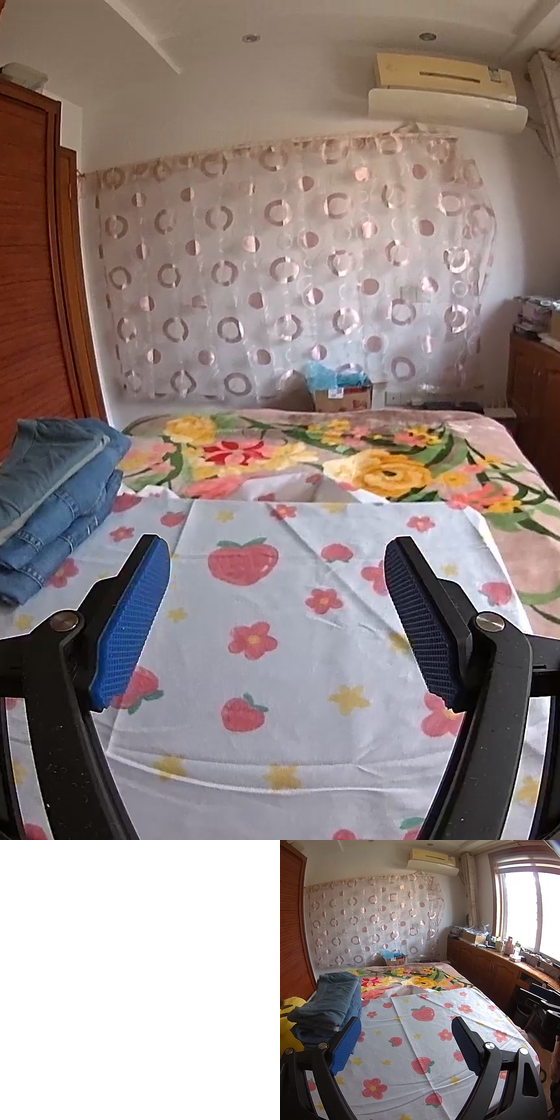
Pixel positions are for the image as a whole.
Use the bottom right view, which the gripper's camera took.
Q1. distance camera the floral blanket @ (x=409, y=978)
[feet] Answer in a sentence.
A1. The floral blanket @ (x=409, y=978) is at a depth of 4.0 ft.

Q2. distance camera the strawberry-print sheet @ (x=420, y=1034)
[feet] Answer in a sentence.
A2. The strawberry-print sheet @ (x=420, y=1034) is at a depth of 1.1 ft.

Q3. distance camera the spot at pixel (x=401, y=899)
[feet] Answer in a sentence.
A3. The spot at pixel (x=401, y=899) is at a depth of 5.7 ft.

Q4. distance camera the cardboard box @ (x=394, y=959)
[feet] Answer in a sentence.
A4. The cardboard box @ (x=394, y=959) is at a depth of 6.1 ft.

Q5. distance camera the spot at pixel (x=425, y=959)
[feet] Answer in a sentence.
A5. The spot at pixel (x=425, y=959) is at a depth of 7.3 ft.

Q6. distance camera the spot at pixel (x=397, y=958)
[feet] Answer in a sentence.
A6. The spot at pixel (x=397, y=958) is at a depth of 6.2 ft.

